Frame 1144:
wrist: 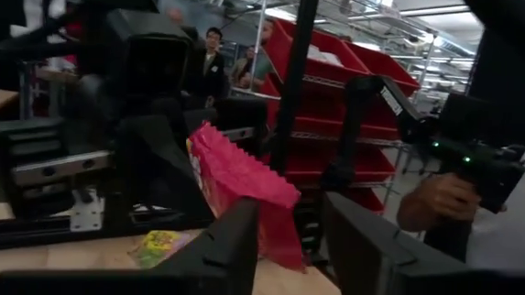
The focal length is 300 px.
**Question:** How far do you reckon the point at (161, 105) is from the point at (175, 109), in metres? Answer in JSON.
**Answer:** {"estimate_m": 0.01}

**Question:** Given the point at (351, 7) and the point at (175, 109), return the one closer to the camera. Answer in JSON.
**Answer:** {"estimate": "point at (175, 109)"}

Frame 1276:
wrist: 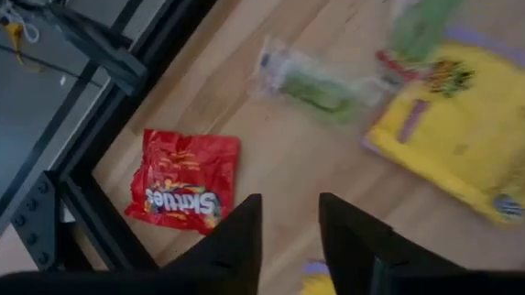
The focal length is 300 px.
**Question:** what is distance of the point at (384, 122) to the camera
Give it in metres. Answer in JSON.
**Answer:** {"estimate_m": 0.16}

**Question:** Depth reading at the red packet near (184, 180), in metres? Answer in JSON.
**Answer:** {"estimate_m": 0.20}

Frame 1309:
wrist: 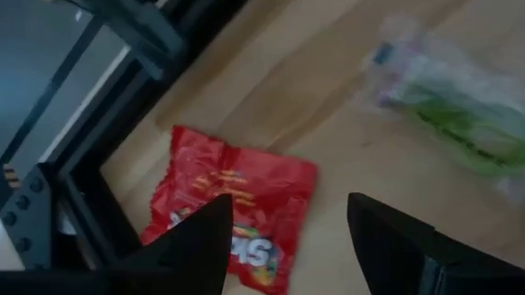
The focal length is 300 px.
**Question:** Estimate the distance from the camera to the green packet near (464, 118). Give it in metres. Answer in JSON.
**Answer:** {"estimate_m": 0.11}

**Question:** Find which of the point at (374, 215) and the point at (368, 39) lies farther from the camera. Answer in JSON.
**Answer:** {"estimate": "point at (368, 39)"}

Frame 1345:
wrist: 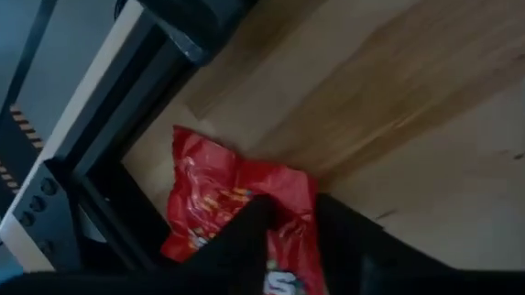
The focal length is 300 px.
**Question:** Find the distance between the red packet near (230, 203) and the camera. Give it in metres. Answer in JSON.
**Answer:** {"estimate_m": 0.11}

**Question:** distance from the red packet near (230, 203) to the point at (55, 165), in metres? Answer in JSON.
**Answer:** {"estimate_m": 0.09}

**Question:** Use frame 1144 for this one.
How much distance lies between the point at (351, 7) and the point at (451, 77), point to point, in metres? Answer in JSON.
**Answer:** {"estimate_m": 1.84}

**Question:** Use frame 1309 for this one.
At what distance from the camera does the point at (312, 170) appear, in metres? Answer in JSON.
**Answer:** {"estimate_m": 0.13}

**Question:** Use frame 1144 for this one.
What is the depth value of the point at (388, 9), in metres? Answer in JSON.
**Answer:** {"estimate_m": 4.62}

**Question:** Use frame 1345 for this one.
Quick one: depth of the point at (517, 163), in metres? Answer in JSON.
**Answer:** {"estimate_m": 0.08}

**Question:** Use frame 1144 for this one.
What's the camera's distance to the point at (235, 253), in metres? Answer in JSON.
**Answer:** {"estimate_m": 0.07}

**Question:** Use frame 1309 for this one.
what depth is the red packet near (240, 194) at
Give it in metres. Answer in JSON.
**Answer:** {"estimate_m": 0.14}

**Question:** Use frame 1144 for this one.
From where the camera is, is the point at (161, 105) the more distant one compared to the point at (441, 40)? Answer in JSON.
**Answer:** {"estimate": false}

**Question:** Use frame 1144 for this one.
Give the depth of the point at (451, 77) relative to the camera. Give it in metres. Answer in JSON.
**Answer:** {"estimate_m": 4.39}

